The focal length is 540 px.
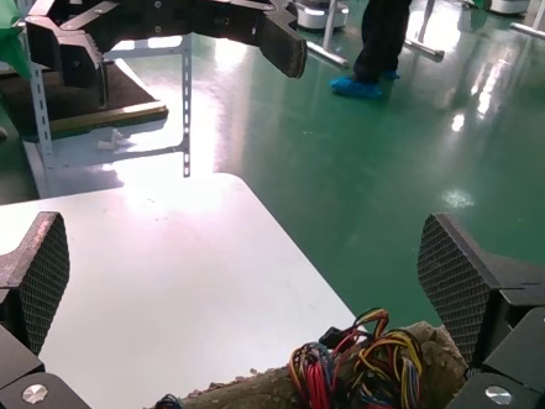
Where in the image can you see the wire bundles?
[371,368]

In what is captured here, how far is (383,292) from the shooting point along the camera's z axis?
193.6 cm

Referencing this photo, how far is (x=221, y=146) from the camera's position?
270.4 cm

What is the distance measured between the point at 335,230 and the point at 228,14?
75.61 inches

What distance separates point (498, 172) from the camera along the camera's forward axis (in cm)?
273.1

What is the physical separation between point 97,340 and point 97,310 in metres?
0.06

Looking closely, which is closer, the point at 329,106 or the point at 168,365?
the point at 168,365

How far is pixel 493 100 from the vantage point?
3.48 metres

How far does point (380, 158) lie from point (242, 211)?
178.6 cm

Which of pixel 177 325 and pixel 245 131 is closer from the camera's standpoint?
pixel 177 325

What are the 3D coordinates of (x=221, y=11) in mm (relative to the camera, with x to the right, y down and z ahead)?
(-31, -118, 325)

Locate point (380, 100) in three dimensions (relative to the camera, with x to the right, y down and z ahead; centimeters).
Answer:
(63.7, -62.9, 334.3)

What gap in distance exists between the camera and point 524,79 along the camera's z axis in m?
3.82

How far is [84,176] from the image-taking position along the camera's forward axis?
73.45 inches

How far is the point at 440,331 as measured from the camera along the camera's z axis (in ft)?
1.57

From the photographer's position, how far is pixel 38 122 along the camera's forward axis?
1605mm

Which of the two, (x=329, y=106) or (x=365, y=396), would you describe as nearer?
(x=365, y=396)

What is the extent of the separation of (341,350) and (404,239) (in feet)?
6.01
